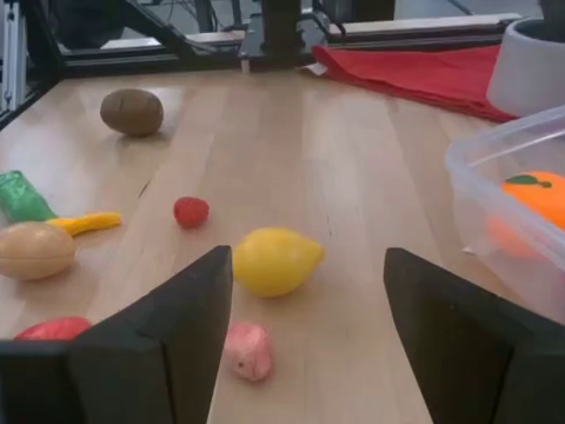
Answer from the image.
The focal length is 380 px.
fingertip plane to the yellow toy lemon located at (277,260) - 105 millimetres
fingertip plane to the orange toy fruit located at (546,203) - 117 millimetres
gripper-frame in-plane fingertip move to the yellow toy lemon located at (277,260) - 7 millimetres to the left, then 52 millimetres down
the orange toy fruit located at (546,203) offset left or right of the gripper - 153 millimetres to the right
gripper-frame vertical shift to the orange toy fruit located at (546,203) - 20 millimetres down
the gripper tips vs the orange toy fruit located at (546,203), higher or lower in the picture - lower
